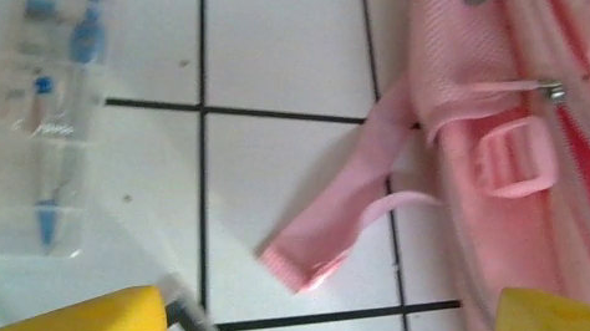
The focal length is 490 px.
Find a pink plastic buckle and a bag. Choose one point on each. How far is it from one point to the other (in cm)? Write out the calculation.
Pink plastic buckle: pixel (515, 154), depth: about 23.3 cm
Bag: pixel (560, 86), depth: about 24.5 cm
Offset across the image: about 4.4 cm
Depth offset = 24.5 - 23.3 = 1.2 cm
Total distance = sqrt(offset across the image^2 + depth offset^2) = sqrt(4.4^2 + 1.2^2) = 4.6 cm
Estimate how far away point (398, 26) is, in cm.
30.7
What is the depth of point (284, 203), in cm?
24.0
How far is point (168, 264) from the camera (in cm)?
20.9
